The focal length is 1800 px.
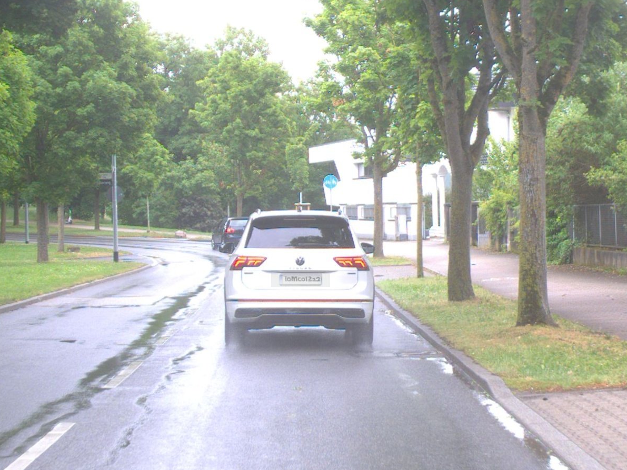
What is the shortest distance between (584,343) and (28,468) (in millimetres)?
9469

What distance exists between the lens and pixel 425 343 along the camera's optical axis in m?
21.5

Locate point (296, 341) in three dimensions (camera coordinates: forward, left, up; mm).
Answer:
(20723, 193, -1213)

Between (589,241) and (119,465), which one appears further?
(589,241)

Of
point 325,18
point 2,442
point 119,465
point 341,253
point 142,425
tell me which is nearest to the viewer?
point 119,465

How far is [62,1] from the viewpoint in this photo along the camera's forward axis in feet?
88.9

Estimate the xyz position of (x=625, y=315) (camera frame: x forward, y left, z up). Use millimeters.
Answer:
(24364, -4213, -1075)

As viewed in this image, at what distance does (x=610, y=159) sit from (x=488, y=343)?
23280 mm

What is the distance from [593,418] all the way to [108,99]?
4469cm

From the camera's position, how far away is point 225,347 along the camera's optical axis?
20.5 m

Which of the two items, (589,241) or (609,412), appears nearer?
(609,412)

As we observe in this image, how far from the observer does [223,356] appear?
63.8 ft

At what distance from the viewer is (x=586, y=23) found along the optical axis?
21.1 metres

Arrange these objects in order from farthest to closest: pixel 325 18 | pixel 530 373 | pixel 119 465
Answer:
pixel 325 18 → pixel 530 373 → pixel 119 465

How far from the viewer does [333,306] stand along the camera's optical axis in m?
20.6

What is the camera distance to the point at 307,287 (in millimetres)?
20694

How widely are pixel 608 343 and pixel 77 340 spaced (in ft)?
22.2

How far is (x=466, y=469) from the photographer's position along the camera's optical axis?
10802 mm

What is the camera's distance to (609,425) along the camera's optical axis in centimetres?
1272

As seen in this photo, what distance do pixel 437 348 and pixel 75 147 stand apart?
37.9 metres

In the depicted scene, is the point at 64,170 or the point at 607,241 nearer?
the point at 607,241

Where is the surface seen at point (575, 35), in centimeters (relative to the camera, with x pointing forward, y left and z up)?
(2055, -298, 226)

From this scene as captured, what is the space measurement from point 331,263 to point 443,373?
145 inches
